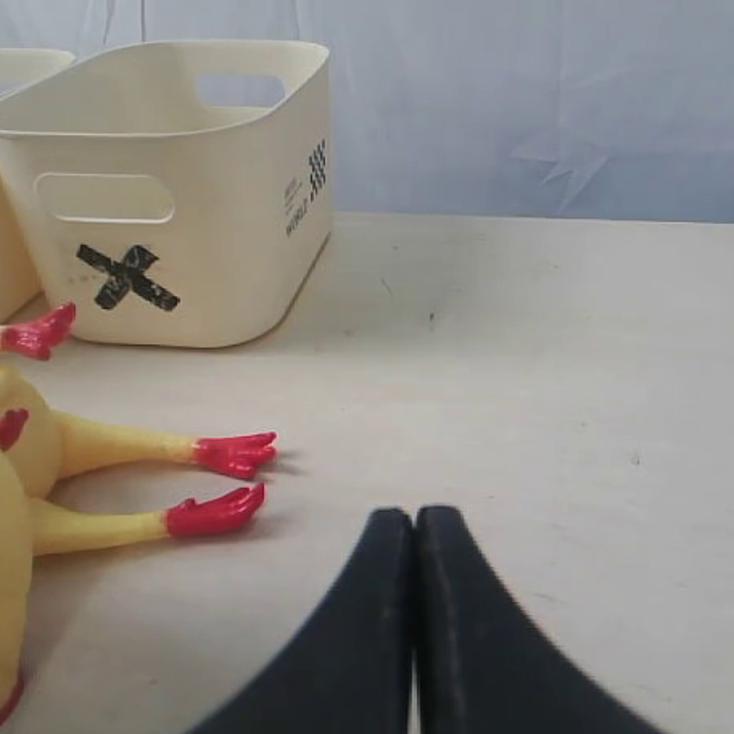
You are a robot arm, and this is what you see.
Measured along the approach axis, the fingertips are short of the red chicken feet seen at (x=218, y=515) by 22 centimeters.
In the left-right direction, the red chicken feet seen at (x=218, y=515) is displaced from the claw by 9 centimeters to the left.
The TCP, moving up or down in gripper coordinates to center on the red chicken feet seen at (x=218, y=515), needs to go 13 centimeters down.
